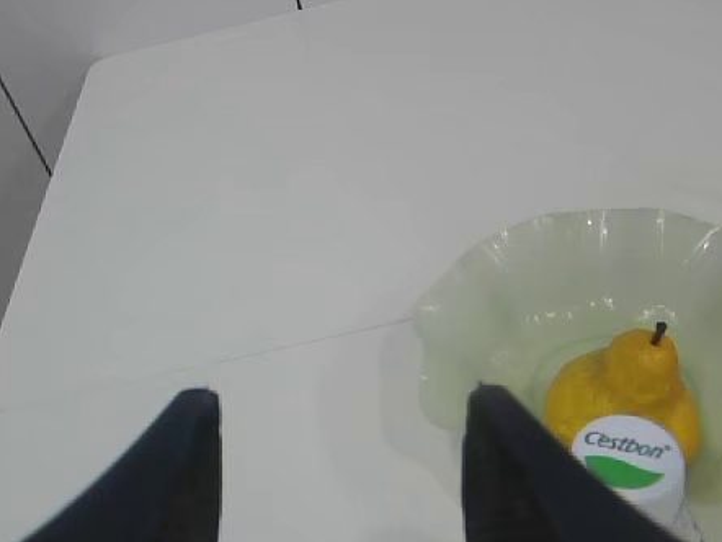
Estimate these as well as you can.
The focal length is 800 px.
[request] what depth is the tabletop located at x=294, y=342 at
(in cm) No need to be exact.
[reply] Approximately 57 cm.
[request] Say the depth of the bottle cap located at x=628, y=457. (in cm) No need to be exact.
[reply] 25 cm, roughly.
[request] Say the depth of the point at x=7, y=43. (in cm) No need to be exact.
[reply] It's about 100 cm away.
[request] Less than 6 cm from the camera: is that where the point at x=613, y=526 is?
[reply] nope
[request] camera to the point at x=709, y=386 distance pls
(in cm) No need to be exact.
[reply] 48 cm from the camera.
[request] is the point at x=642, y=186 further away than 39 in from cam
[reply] nope
